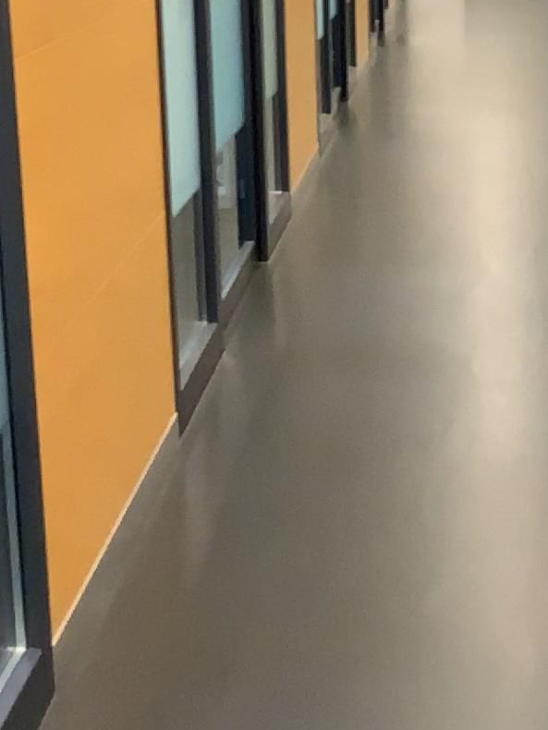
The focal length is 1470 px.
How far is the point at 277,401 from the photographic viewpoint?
152 inches

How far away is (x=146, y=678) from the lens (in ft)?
8.65

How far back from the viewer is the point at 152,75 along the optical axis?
10.4 ft

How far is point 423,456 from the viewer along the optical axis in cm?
347

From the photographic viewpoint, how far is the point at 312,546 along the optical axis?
3.07m

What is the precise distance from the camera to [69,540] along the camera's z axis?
105 inches

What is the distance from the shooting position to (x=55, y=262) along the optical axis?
2507 mm

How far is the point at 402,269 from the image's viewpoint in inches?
194

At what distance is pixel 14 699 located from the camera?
2.42 m
